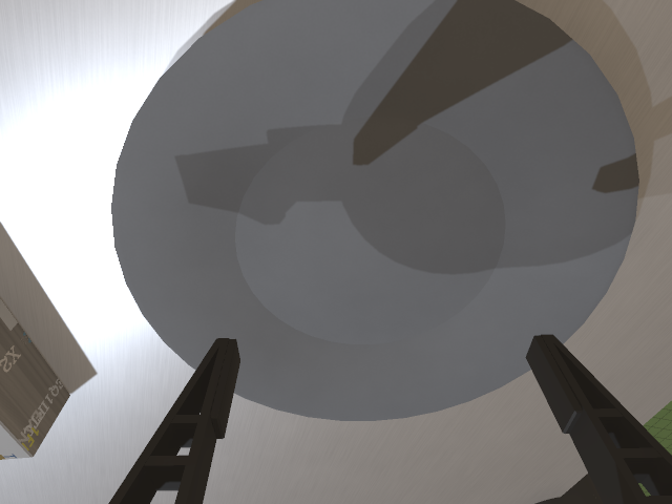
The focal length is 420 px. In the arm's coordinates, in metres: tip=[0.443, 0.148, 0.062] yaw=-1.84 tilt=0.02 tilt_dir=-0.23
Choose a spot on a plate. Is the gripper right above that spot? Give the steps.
Plate: pixel (375, 200)
Going straight down, the gripper lands at: (367, 233)
Gap right in the image: about 0.002 m
Gap up in the image: about 0.017 m
Image right, in the arm's axes = (cos(yaw), sin(yaw)) = (cos(-1.84), sin(-1.84)) = (-0.266, -0.964)
Image up, in the arm's axes = (-sin(yaw), cos(yaw)) = (0.964, -0.266)
Move = gap right * image right + gap up * image up = 0.002 * (-0.266, -0.964) + 0.017 * (0.964, -0.266) = (0.016, -0.006) m
Goal = tip + move = (0.443, 0.148) + (0.016, -0.006) = (0.459, 0.142) m
Distance to move = sqrt(0.016^2 + (-0.006)^2) = 0.017 m
Lined up (within 0.02 m)? 0.017 < 0.02, so yes
